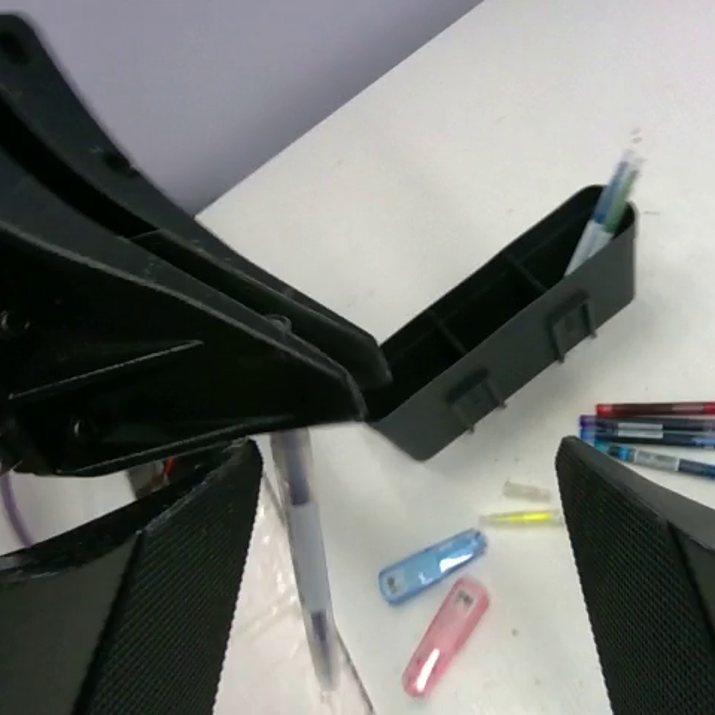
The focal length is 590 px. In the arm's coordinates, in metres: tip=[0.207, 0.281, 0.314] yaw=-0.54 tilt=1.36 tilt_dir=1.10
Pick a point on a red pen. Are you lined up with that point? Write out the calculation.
Red pen: pixel (630, 408)
Spot straight below the gripper: (560, 582)
Gap right in the image ≈ 0.066 m
Gap up in the image ≈ 0.118 m
Image right, in the arm's axes = (cos(yaw), sin(yaw)) = (cos(-0.54), sin(-0.54)) = (0.858, -0.514)
Image up, in the arm's axes = (-sin(yaw), cos(yaw)) = (0.514, 0.858)
Move = gap right · image right + gap up · image up = 0.066 · (0.858, -0.514) + 0.118 · (0.514, 0.858) = (0.117, 0.067) m
Goal = tip + move = (0.207, 0.281) + (0.117, 0.067) = (0.324, 0.348) m
Distance to move = √(0.117² + 0.067²) = 0.135 m
Lined up (within 0.02 m)? 0.135 ≥ 0.02, so no
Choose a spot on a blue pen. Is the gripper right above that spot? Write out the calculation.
Blue pen: pixel (408, 577)
Spot straight below the gripper: (560, 582)
Gap right in the image ≈ -0.107 m
Gap up in the image ≈ 0.007 m
Image right, in the arm's axes = (cos(yaw), sin(yaw)) = (cos(-0.54), sin(-0.54)) = (0.858, -0.514)
Image up, in the arm's axes = (-sin(yaw), cos(yaw)) = (0.514, 0.858)
Move = gap right · image right + gap up · image up = -0.107 · (0.858, -0.514) + 0.007 · (0.514, 0.858) = (-0.088, 0.061) m
Goal = tip + move = (0.207, 0.281) + (-0.088, 0.061) = (0.119, 0.342) m
Distance to move = √((-0.088)² + 0.061²) = 0.107 m
Lined up (within 0.02 m)? 0.107 ≥ 0.02, so no
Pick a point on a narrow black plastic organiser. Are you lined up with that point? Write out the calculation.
Narrow black plastic organiser: pixel (511, 321)
Spot straight below the gripper: (560, 582)
Gap right in the image ≈ -0.002 m
Gap up in the image ≈ 0.154 m
Image right, in the arm's axes = (cos(yaw), sin(yaw)) = (cos(-0.54), sin(-0.54)) = (0.858, -0.514)
Image up, in the arm's axes = (-sin(yaw), cos(yaw)) = (0.514, 0.858)
Move = gap right · image right + gap up · image up = -0.002 · (0.858, -0.514) + 0.154 · (0.514, 0.858) = (0.077, 0.133) m
Goal = tip + move = (0.207, 0.281) + (0.077, 0.133) = (0.284, 0.414) m
Distance to move = √(0.077² + 0.133²) = 0.154 m
Lined up (within 0.02 m)? 0.154 ≥ 0.02, so no
